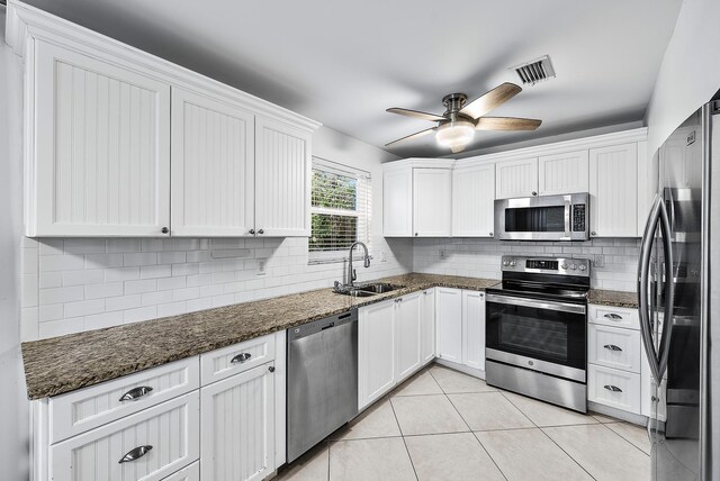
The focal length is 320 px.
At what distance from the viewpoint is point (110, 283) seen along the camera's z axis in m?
1.78

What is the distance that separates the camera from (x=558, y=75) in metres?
2.20

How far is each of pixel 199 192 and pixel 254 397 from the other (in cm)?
119

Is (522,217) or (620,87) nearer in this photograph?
(620,87)

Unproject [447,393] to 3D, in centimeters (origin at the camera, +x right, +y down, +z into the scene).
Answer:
(81, 142, 296)

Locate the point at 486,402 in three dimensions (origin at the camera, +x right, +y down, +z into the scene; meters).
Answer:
(1.11, 1.43, 2.81)

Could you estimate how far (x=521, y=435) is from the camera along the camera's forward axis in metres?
2.34

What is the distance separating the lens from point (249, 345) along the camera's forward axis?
67.7 inches

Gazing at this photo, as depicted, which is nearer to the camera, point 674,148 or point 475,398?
point 674,148

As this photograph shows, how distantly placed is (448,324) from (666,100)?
2.46 metres

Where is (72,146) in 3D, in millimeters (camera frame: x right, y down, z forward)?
(-1260, -412, 1399)

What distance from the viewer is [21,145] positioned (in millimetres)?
1577

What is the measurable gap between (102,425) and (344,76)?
2273 mm

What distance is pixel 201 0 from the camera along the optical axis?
4.89ft

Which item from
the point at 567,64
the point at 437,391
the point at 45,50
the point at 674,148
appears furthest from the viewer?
the point at 437,391

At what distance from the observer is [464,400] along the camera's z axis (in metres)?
2.84

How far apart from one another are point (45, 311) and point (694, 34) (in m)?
3.22

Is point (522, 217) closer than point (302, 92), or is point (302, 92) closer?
point (302, 92)

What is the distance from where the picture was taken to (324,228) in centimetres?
323

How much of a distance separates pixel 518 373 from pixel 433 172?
2243 mm

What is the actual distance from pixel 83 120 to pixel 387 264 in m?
3.11

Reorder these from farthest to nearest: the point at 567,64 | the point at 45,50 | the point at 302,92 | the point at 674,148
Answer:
the point at 302,92, the point at 567,64, the point at 45,50, the point at 674,148

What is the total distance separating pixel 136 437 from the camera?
1.30m
